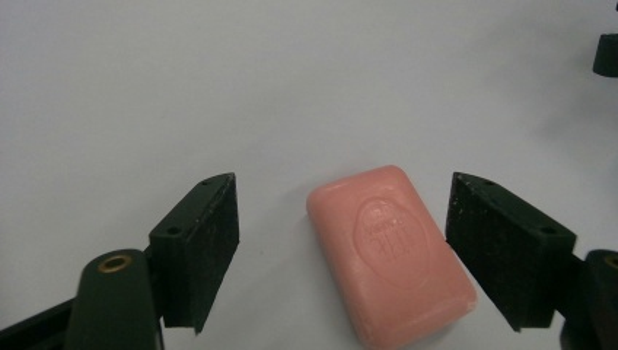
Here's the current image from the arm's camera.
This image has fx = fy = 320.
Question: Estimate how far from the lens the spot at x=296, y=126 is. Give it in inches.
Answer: 8.0 in

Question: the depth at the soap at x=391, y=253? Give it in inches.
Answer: 5.4 in

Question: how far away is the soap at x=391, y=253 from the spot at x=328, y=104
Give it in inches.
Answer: 4.5 in

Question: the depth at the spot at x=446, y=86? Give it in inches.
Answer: 9.0 in

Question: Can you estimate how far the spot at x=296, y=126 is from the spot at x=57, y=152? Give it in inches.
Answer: 5.6 in

